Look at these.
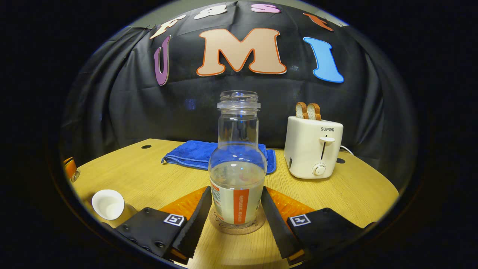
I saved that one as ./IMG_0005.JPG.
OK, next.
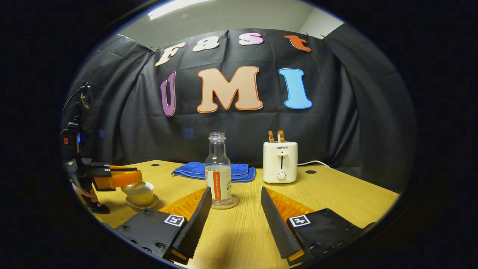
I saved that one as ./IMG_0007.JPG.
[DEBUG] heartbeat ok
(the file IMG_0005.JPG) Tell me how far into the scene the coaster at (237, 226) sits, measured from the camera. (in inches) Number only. 4.6
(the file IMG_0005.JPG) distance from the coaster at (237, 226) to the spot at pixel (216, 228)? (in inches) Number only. 1.3
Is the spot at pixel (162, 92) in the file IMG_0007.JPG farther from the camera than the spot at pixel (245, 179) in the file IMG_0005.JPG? Yes.
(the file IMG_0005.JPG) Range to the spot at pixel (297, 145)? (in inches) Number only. 9.7
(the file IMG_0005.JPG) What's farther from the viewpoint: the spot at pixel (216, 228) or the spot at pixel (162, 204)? spot at pixel (162, 204)
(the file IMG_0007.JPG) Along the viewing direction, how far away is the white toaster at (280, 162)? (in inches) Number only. 14.0
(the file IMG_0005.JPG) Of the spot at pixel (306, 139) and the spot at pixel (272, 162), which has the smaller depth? spot at pixel (306, 139)
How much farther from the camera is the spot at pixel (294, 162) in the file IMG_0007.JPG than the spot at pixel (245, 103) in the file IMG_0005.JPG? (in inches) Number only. 10.1
